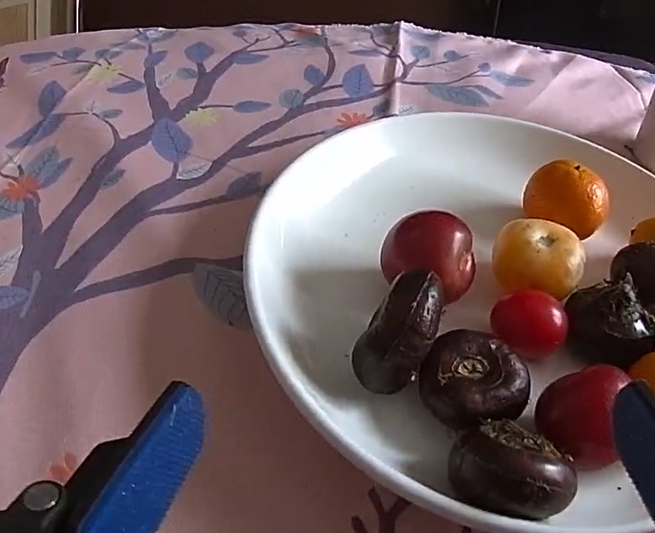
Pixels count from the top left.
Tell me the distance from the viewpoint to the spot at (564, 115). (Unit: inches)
15.5 inches
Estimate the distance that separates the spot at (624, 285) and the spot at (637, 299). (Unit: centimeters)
1.8 centimeters
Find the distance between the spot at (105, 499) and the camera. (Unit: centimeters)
7.5 centimeters
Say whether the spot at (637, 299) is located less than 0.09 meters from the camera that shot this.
nope
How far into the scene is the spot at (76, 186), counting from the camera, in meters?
0.285 meters
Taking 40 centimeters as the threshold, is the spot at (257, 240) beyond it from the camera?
nope
